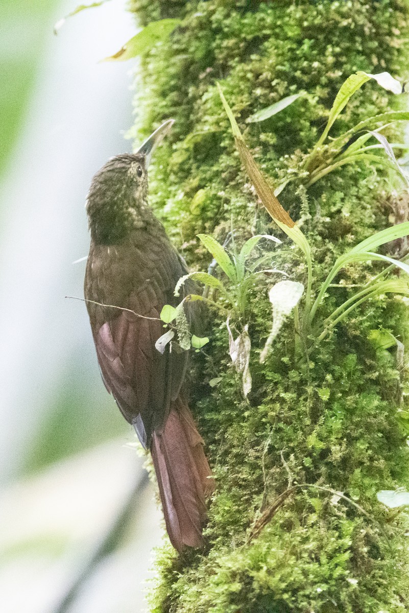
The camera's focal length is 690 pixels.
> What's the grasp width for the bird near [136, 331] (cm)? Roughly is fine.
About 6 cm.
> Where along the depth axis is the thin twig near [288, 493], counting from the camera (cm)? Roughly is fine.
It's roughly 32 cm from the lens.
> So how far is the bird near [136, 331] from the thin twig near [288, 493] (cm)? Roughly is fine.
Roughly 12 cm.
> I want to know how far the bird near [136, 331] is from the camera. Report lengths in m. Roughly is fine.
The camera is 0.37 m from the bird near [136, 331].
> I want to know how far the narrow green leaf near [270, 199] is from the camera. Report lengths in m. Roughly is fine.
The camera is 0.34 m from the narrow green leaf near [270, 199].
